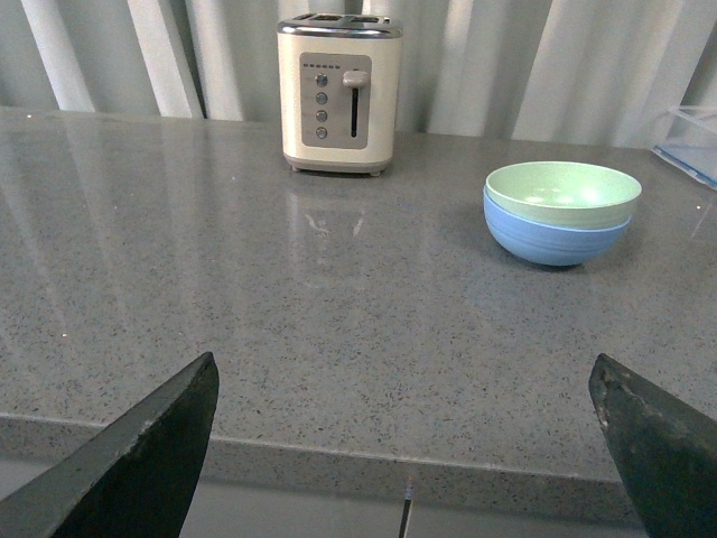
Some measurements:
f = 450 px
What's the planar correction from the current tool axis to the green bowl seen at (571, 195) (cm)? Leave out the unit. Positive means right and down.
(+21.3, +8.9)
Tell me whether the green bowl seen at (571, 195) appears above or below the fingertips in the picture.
above
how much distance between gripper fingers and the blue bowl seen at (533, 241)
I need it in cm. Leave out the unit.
33.0
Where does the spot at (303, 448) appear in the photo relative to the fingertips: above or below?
below
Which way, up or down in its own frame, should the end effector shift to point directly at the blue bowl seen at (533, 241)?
down
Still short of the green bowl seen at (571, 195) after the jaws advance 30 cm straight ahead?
yes
